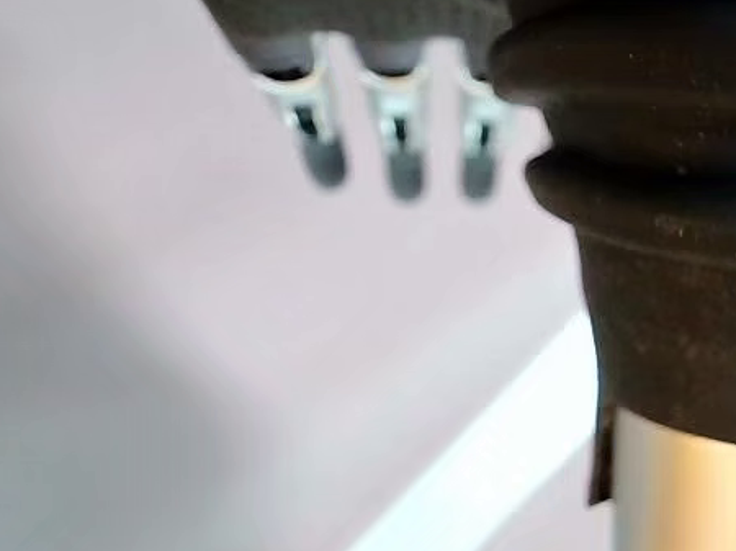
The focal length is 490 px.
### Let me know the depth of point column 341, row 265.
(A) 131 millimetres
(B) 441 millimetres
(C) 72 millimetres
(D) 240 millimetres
B

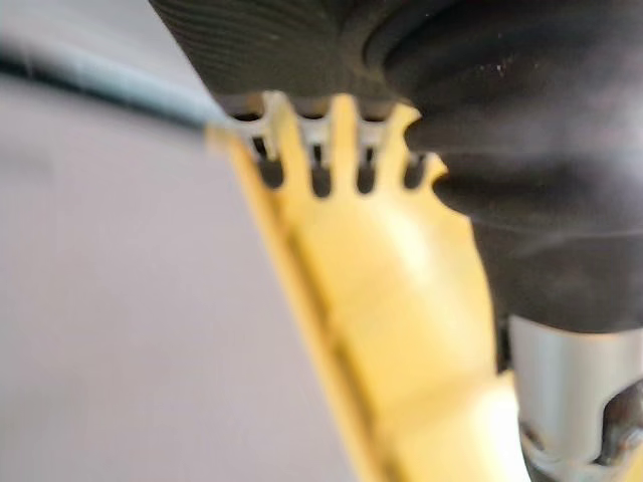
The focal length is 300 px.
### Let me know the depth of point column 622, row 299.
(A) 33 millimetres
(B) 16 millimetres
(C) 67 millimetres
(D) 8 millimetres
C

